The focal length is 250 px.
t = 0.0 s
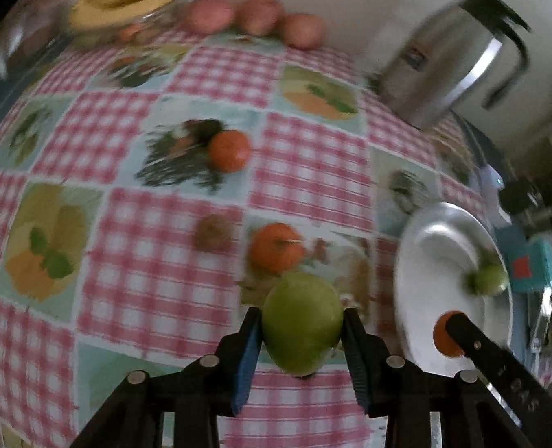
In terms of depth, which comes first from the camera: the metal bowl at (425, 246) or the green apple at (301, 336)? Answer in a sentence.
Of the two, the metal bowl at (425, 246) and the green apple at (301, 336), the one nearest the camera is the green apple.

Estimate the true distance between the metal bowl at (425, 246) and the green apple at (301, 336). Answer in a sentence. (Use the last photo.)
A string stretched from the metal bowl at (425, 246) to the green apple at (301, 336) would measure 0.210 m.

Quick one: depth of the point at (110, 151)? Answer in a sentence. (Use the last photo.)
The point at (110, 151) sits 0.195 m from the camera.

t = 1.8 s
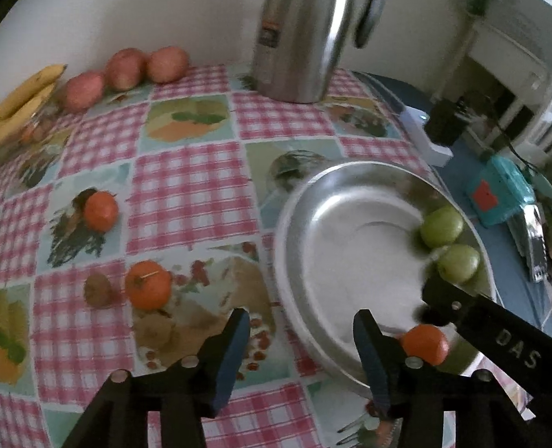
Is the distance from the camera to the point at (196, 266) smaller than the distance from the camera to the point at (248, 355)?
no

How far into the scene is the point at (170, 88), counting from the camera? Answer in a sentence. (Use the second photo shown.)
The point at (170, 88) is at a depth of 0.335 m.

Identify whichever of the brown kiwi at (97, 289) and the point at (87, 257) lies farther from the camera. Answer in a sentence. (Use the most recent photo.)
Of the pair the brown kiwi at (97, 289) and the point at (87, 257), the one farther out is the point at (87, 257).

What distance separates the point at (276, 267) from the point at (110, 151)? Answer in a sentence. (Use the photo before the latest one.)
The estimated distance from the point at (110, 151) to the point at (276, 267) is 0.192 m.

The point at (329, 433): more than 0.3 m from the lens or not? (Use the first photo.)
no

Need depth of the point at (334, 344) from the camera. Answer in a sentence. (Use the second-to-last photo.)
The depth of the point at (334, 344) is 0.099 m.

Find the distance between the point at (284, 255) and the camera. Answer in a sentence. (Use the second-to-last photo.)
The camera sees the point at (284, 255) at a depth of 0.168 m.

